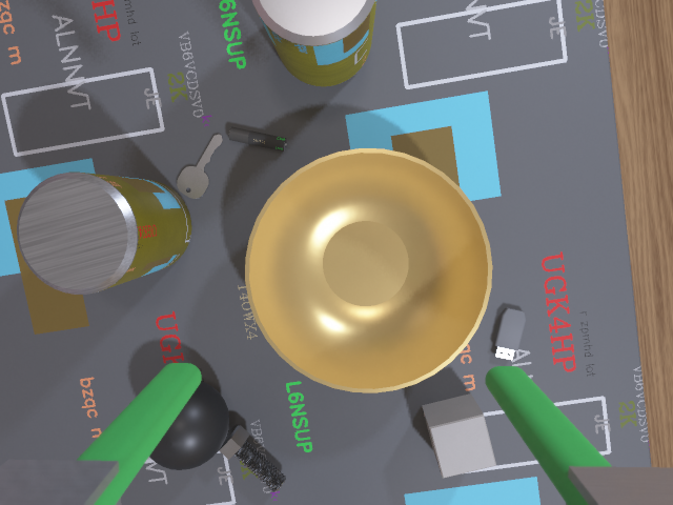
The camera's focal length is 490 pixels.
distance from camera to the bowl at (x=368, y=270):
398 millimetres
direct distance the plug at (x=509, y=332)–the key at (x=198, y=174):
280 millimetres
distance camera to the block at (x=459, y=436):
370 millimetres
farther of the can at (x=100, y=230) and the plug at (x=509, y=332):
The plug
